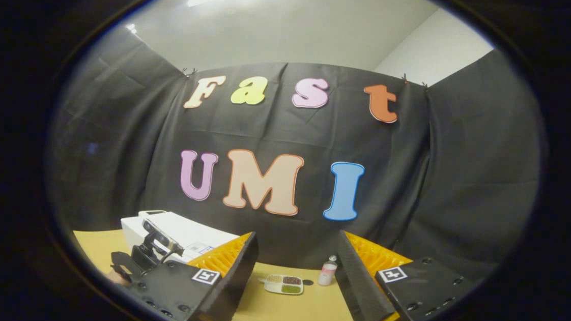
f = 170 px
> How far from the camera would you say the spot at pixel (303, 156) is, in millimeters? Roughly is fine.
About 748 mm.
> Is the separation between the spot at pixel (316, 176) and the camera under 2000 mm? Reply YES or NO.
YES.
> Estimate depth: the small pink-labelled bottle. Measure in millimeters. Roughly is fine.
It's about 499 mm away.
